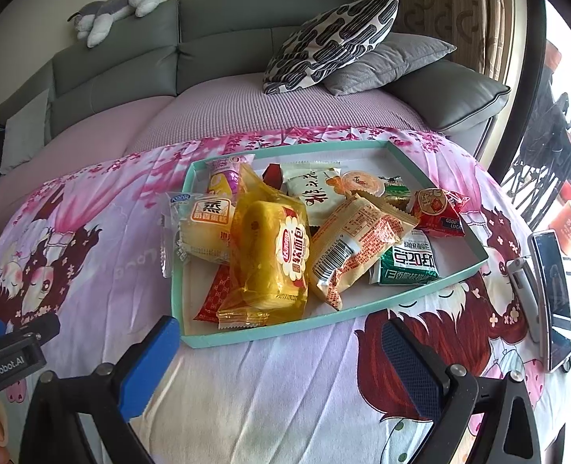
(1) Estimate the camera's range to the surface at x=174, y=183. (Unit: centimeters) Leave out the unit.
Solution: 32
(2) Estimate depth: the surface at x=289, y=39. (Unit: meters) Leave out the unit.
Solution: 0.53
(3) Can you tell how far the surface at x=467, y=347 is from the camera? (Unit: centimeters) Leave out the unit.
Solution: 15
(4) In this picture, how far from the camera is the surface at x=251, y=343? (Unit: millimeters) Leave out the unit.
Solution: 174
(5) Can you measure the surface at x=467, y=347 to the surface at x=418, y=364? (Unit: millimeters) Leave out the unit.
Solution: 155
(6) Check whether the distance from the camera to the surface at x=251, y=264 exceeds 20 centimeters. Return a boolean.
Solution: false
